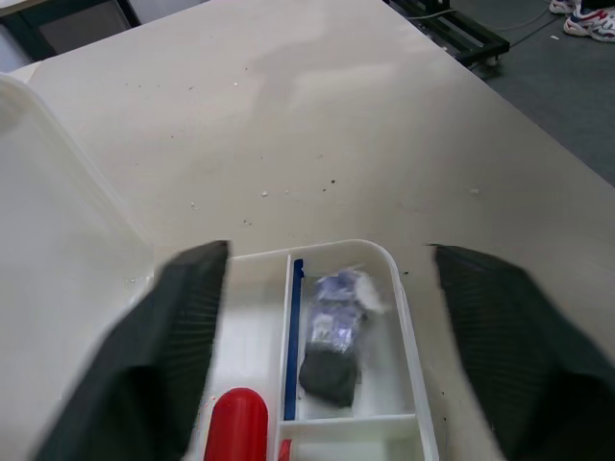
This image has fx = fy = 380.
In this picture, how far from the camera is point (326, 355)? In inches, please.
4.6 in
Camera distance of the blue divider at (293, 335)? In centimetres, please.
12.3 cm
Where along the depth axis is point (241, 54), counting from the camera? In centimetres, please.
32.9 cm
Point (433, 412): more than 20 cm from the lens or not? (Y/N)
N
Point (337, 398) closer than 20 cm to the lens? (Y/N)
Y
